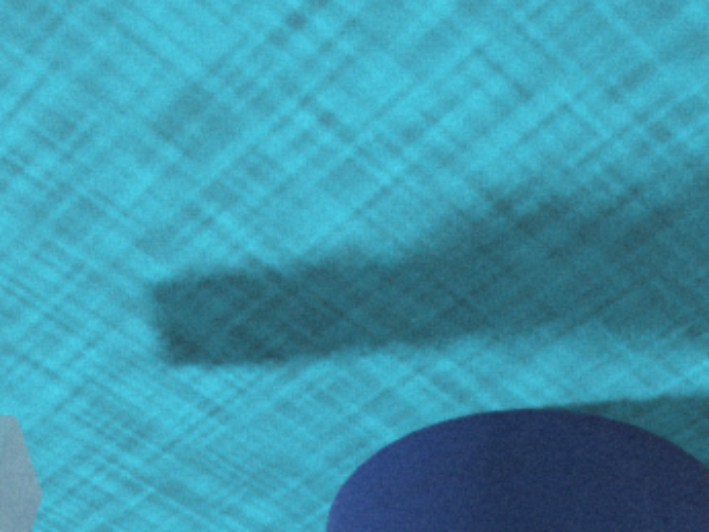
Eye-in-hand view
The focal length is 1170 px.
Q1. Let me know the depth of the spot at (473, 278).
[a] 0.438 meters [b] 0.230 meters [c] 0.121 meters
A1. [c] 0.121 meters

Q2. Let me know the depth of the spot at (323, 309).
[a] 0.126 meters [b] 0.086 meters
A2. [a] 0.126 meters

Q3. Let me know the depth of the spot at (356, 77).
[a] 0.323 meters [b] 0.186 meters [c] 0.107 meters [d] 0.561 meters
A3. [c] 0.107 meters

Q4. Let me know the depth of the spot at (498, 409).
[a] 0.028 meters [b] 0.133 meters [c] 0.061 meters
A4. [b] 0.133 meters

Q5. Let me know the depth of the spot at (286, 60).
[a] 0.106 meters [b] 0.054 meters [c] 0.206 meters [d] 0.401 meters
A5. [a] 0.106 meters

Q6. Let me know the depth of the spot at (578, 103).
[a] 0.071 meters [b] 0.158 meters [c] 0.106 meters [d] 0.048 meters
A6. [c] 0.106 meters

